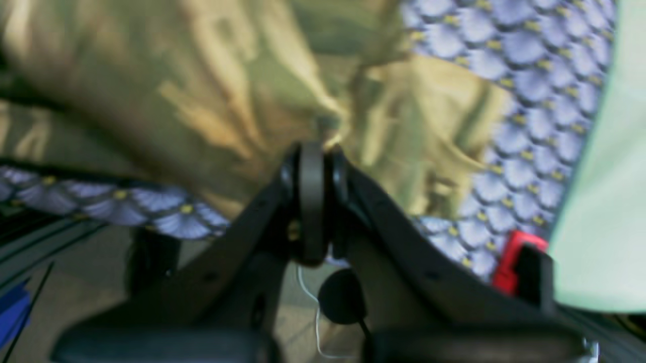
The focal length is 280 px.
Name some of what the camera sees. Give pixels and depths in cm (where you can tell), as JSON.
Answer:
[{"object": "red clamp", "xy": [509, 263], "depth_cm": 22.8}, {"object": "T-shirt", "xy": [203, 101]}]

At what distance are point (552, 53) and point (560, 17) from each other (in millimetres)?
25

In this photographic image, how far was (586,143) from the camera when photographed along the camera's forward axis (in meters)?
0.225

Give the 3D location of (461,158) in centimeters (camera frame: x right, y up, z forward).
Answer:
(9.7, 1.7, 19.5)

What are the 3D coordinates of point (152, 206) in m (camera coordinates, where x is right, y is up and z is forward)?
(-0.109, -0.016, 0.176)

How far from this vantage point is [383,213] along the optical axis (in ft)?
0.256

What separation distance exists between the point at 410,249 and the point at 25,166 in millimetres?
214

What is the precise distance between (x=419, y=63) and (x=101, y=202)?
8.87 inches

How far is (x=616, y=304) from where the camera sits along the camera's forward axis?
0.272 meters

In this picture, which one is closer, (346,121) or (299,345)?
(346,121)

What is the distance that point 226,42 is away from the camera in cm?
14.9

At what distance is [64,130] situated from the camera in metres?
0.150

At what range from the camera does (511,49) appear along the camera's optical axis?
0.647ft

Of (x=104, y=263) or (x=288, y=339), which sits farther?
(x=288, y=339)

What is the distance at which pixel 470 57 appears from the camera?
7.68 inches

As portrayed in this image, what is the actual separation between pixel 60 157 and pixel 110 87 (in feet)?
0.173

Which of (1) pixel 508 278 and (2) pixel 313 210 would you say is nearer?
(2) pixel 313 210

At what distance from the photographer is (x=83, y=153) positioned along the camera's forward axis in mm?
153
